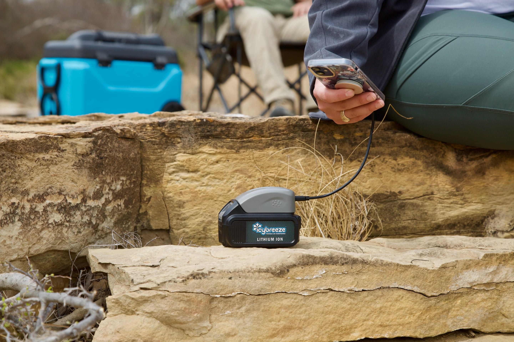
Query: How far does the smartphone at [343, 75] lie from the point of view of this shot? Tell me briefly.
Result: The depth is 0.987 m.
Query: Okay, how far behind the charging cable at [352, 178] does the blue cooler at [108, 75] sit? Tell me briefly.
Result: Roughly 0.962 m farther from the camera.
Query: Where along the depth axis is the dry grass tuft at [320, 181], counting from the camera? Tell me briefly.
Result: Around 1.237 m.
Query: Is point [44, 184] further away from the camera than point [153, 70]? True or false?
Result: false
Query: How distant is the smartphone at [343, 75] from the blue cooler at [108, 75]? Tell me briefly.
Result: They're about 1.292 m apart.
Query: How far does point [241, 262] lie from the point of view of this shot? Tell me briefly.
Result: Depth: 0.987 m.
